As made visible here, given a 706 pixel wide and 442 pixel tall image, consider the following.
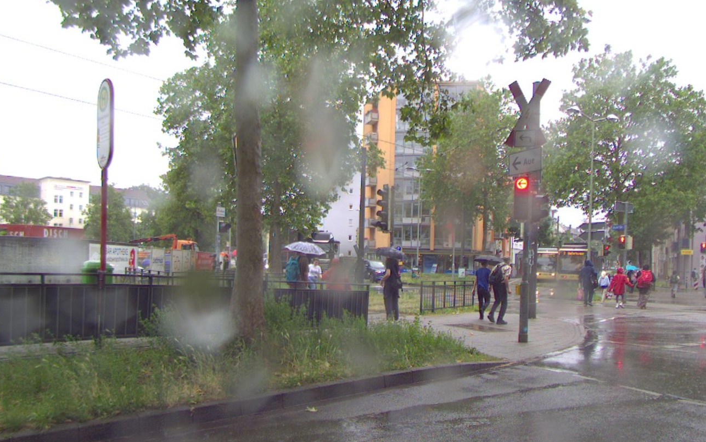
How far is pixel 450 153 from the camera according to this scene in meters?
50.8

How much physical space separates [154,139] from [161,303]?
2028 centimetres

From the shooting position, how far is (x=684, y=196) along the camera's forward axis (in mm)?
34661

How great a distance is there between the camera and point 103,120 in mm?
7129

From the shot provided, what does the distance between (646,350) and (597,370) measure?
61.1ft

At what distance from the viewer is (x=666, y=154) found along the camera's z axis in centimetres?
3676

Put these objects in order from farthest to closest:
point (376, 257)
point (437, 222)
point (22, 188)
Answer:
point (437, 222) > point (22, 188) > point (376, 257)

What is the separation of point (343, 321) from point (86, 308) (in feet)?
12.4

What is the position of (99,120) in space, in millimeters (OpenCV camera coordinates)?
(-3463, -1313, 7260)

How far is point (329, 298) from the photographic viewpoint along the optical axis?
10432 millimetres

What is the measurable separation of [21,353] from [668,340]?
1118cm

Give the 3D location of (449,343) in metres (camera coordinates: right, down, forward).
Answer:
(1.56, 1.92, 8.85)

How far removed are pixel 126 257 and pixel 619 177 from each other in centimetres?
3399

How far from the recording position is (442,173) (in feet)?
173

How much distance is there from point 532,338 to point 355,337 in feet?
15.2

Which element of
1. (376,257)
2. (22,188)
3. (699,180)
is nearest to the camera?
(376,257)

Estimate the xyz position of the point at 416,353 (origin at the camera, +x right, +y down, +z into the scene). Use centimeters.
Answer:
(95, 189, 802)

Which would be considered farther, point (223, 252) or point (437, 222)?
point (437, 222)

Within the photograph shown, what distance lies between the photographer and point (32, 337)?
251 inches

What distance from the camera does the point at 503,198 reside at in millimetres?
11044

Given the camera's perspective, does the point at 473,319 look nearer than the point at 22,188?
Yes

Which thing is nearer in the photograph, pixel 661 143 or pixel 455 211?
pixel 661 143

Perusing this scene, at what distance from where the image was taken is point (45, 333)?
6.53m
